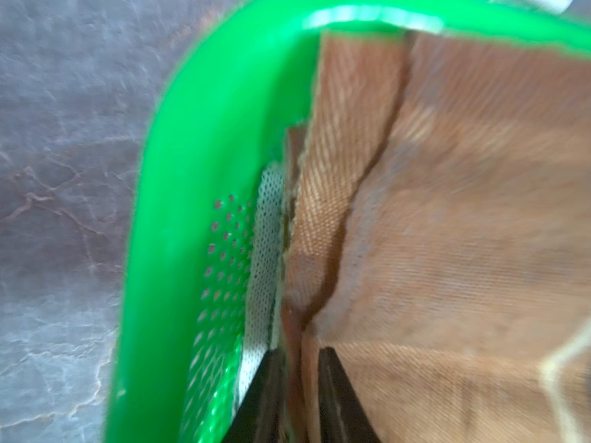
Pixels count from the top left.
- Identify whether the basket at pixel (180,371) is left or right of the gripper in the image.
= left
